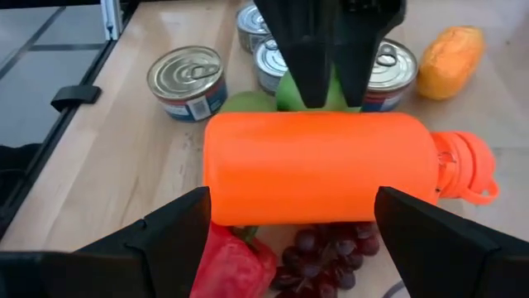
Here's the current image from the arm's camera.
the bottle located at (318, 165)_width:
7 cm
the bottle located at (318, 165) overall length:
18 cm
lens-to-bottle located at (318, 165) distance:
15 cm
